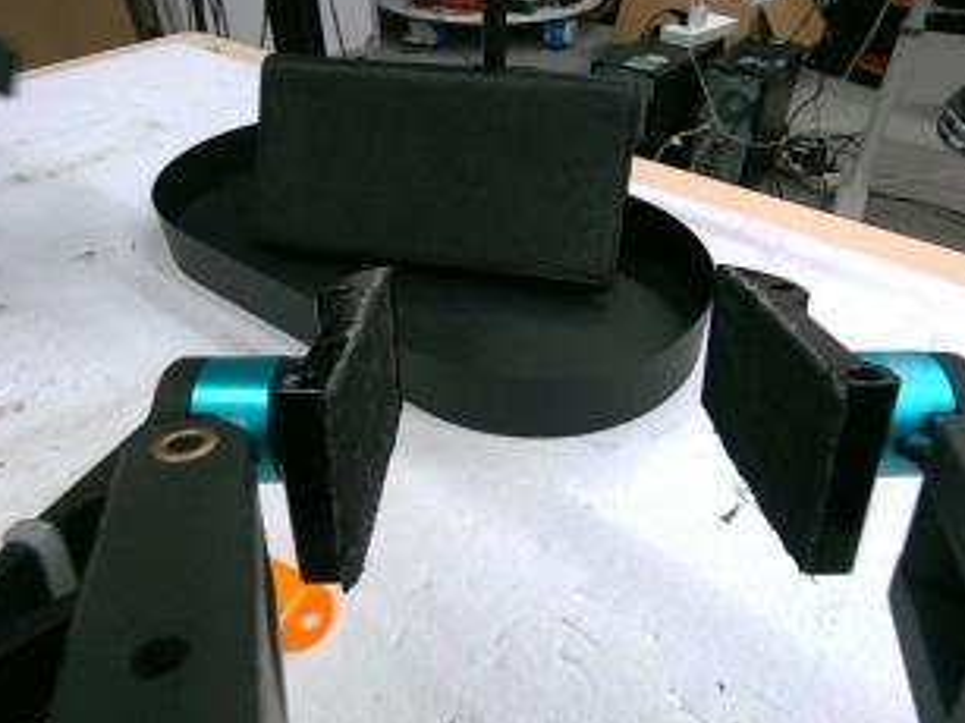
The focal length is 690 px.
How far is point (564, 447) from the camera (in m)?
0.251
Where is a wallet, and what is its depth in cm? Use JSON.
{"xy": [441, 165], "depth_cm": 32.3}
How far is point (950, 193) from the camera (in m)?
1.769
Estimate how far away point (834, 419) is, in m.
0.078
